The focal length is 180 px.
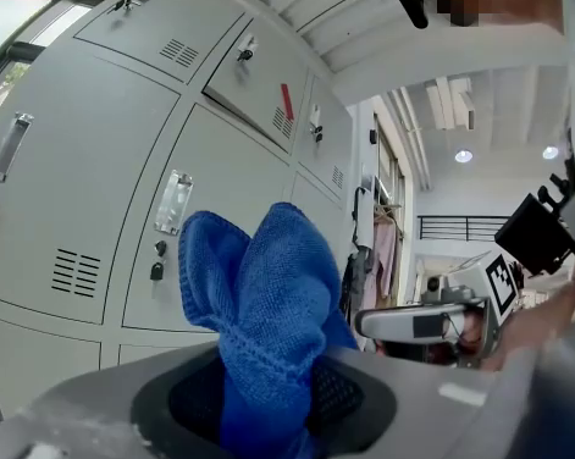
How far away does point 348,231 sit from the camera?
111.8cm

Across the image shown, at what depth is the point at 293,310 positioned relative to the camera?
0.079 meters

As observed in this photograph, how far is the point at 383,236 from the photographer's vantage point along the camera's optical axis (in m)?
1.246

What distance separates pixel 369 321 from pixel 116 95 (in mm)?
469

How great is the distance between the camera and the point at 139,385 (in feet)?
0.124

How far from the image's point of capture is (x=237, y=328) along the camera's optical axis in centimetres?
7.2

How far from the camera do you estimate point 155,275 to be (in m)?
0.243

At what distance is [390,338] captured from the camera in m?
0.144

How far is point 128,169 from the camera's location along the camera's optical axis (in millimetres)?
215

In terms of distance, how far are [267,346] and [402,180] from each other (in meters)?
5.865

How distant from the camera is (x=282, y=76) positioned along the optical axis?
0.462 meters

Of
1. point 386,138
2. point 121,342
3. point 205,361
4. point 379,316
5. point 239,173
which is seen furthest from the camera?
point 386,138

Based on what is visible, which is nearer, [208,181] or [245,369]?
[245,369]

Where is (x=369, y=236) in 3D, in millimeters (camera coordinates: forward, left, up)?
(1220, -547, -40)

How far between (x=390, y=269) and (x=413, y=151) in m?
4.480

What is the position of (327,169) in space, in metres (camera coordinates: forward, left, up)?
(0.613, -0.137, 0.201)

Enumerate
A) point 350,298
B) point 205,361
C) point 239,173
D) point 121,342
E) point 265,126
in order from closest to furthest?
point 205,361, point 121,342, point 239,173, point 265,126, point 350,298

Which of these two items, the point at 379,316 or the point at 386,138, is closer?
the point at 379,316

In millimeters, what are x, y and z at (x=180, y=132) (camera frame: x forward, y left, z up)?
(275, 183, 178)

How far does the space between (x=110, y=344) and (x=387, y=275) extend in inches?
52.18

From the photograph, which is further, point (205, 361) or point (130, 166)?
point (130, 166)

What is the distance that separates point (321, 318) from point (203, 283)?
6.2cm

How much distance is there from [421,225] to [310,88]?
566.9cm
